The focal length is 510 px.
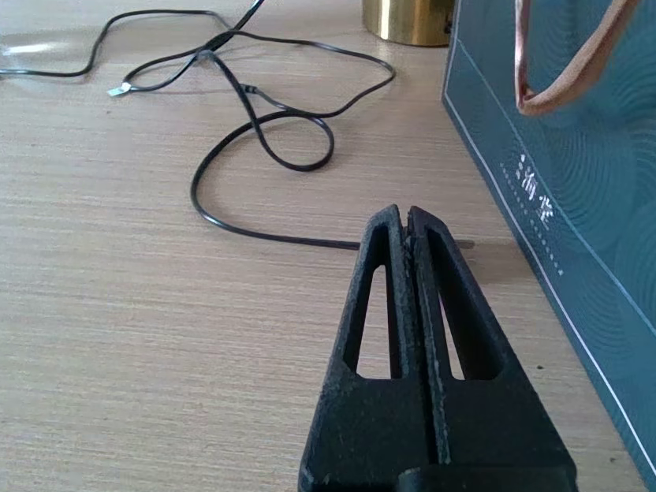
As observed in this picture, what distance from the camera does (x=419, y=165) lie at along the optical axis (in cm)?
36.4

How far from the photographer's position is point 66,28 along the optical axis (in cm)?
52.5

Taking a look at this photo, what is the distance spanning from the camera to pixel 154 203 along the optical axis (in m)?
0.346

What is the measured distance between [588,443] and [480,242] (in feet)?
0.428

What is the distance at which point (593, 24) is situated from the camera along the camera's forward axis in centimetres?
20.0

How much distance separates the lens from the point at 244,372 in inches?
10.15

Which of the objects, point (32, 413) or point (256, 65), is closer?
point (32, 413)

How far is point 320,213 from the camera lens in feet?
1.099

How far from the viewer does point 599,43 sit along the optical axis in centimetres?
16.0

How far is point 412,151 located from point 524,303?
0.482 feet

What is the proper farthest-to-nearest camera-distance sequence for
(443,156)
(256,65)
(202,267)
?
(256,65), (443,156), (202,267)

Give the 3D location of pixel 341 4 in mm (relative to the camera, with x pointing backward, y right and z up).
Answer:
(-552, 14, 265)

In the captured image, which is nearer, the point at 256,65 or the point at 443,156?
the point at 443,156

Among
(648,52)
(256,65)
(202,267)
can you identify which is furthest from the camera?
(256,65)

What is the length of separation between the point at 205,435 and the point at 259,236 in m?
0.124

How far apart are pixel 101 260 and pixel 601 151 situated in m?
0.278

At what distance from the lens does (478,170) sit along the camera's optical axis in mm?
358

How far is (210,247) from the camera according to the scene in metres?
0.317

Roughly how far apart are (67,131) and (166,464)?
0.289 metres

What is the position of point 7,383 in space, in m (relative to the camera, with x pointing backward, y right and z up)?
(-0.260, -0.158, -0.068)

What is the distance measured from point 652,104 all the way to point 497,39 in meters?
0.139

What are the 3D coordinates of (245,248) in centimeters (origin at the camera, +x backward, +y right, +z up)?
(-31.5, -5.0, -0.2)

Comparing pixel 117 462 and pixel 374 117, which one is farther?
pixel 374 117
